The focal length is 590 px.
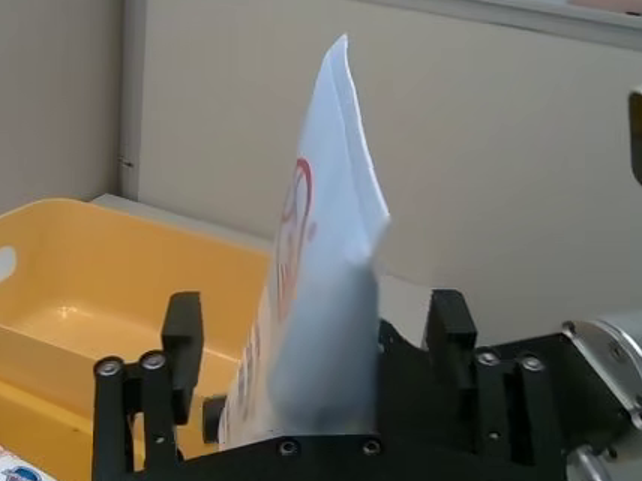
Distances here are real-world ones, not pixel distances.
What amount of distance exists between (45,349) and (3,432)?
0.080 meters

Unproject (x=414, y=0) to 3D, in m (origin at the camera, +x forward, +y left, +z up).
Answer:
(0.649, -0.102, 0.261)

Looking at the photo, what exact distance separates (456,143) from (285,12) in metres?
0.252

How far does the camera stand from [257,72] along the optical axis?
2.417ft

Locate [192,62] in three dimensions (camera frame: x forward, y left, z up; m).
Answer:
(0.760, 0.166, 0.231)

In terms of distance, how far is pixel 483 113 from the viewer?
0.670 m

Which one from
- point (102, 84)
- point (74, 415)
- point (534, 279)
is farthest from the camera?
point (102, 84)

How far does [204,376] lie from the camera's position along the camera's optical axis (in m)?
0.526

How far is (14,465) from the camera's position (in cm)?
29.4

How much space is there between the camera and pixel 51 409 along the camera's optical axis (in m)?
0.381

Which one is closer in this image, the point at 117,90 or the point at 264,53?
the point at 264,53

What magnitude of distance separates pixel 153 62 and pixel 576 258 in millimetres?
584

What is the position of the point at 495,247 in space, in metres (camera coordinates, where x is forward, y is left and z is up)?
(0.717, -0.209, -0.009)

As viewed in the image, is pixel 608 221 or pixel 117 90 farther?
pixel 117 90

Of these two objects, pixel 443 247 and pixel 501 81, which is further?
pixel 443 247

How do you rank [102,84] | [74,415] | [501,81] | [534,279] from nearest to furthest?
[74,415] < [501,81] < [534,279] < [102,84]

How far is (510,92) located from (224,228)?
412 mm

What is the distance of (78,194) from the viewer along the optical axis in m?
0.810

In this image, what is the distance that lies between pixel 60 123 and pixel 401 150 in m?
0.425

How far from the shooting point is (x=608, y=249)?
0.675m

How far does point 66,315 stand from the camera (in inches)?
22.72

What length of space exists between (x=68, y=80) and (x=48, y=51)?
0.175 feet

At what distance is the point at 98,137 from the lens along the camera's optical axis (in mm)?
816
